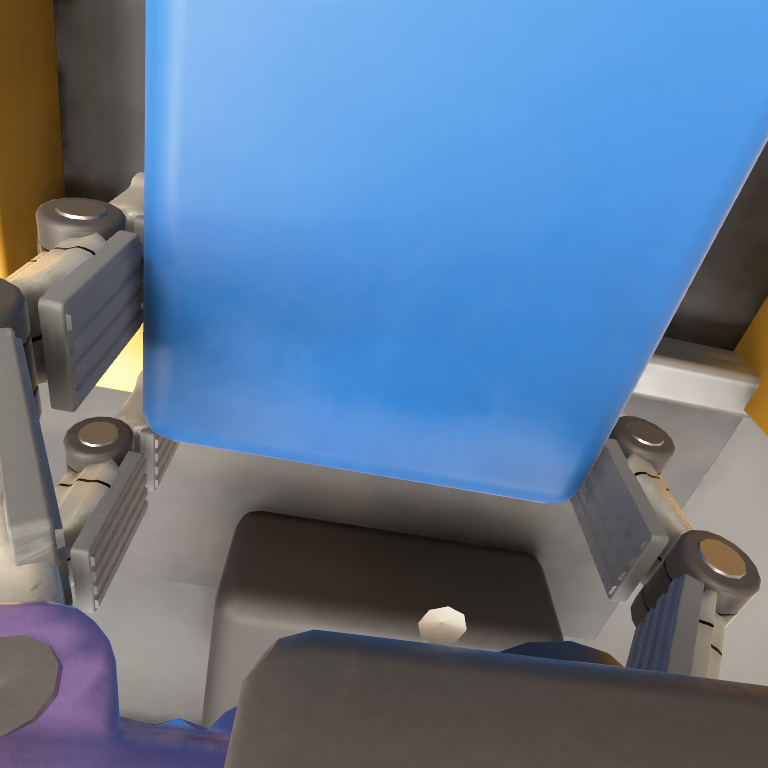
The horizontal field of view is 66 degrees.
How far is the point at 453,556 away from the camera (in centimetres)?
25.4

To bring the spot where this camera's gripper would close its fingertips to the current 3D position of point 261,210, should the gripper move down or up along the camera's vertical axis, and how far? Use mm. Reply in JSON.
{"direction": "up", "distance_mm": 26}

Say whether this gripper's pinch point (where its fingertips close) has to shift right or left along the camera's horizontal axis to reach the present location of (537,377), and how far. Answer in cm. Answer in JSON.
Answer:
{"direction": "right", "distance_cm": 3.2}

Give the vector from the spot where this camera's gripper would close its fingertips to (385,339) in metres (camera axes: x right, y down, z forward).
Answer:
(0.003, -0.006, -0.045)

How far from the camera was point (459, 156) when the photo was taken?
0.303 feet

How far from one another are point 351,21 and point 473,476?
8.7cm

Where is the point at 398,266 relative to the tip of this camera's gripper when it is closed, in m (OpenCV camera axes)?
(0.005, -0.018, -0.052)

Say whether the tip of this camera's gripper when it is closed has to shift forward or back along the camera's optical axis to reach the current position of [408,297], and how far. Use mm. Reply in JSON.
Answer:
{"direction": "back", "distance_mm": 49}

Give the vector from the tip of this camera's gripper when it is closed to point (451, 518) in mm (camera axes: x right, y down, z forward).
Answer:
(32, 62, 106)

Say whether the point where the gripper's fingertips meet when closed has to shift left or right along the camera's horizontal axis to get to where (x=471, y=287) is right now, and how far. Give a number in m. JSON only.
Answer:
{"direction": "right", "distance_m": 0.018}

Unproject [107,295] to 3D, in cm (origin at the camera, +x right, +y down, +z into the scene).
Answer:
(-4.6, -1.5, 9.9)

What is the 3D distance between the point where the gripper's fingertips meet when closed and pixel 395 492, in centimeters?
10.9

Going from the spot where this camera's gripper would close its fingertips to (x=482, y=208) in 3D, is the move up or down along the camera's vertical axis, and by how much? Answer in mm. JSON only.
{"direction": "up", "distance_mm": 26}

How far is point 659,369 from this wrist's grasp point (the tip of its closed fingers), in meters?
0.094

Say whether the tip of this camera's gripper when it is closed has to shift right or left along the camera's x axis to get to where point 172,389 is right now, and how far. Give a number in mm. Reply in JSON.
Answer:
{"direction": "left", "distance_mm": 39}

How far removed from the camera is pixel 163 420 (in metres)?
0.119

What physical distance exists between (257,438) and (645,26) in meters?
0.096

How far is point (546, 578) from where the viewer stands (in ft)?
0.924

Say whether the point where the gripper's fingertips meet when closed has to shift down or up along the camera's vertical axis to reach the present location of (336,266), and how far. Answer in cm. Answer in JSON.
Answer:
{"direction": "up", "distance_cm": 1.8}

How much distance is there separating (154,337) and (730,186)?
4.05 inches
